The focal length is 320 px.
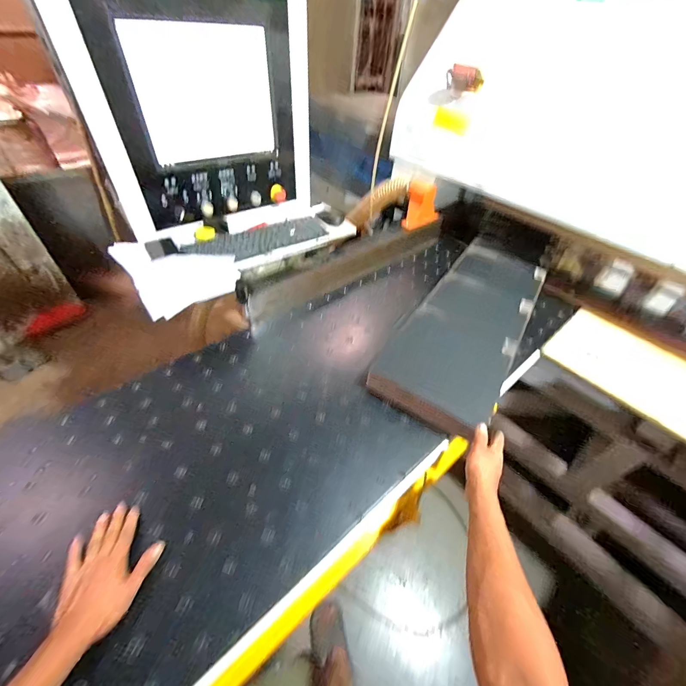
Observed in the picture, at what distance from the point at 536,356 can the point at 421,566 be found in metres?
1.00

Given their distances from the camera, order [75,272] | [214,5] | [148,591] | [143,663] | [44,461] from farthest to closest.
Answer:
[75,272] → [214,5] → [44,461] → [148,591] → [143,663]

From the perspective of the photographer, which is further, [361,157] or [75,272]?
[75,272]

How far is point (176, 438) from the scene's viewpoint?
2.263 ft

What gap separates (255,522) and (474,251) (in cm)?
108.3

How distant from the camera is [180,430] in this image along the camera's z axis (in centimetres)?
70.2

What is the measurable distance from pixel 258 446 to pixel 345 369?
28.6 centimetres

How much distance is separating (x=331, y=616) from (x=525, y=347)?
1180 mm

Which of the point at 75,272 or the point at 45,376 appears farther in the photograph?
the point at 75,272

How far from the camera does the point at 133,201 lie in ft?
2.79

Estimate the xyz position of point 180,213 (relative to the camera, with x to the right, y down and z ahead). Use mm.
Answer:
(-478, -382, 935)

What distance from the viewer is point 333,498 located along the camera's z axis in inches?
24.16

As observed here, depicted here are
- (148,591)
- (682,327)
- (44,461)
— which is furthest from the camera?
(682,327)

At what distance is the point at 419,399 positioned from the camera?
0.77 meters

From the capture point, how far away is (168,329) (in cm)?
208.8

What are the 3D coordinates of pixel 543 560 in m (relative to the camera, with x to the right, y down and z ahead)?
(0.854, 0.923, 1.349)

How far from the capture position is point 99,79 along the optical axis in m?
0.69

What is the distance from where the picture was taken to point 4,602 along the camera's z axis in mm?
491

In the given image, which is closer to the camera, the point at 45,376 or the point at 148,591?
the point at 148,591

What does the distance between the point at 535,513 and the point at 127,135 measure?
200.6 cm

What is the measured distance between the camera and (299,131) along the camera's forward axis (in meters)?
1.00

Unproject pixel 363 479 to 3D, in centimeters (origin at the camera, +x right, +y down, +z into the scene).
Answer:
(4.2, 27.5, 63.8)

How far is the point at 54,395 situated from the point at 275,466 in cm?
194.4
